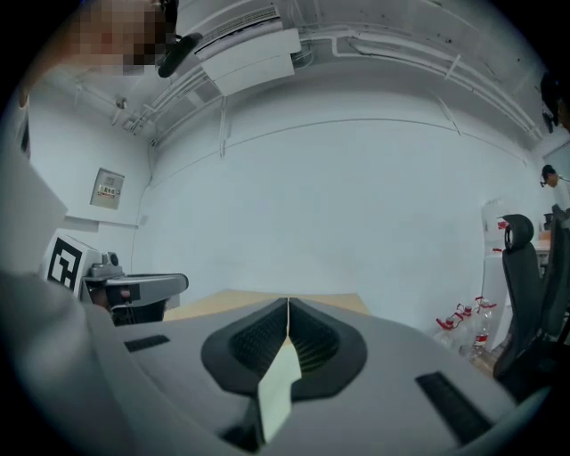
The estimated depth of the point at (270, 233) from the camera is one thousand sixteen millimetres.
The distance from the point at (270, 233) to the point at (189, 294) is one thousand one hundred sixty-four millimetres.
The estimated distance from the point at (289, 135) to the point at (176, 244) is one thousand six hundred fifty-six millimetres.
As the crow flies, the point at (340, 243) to the point at (286, 135) is one thousand thirty-five millimetres.
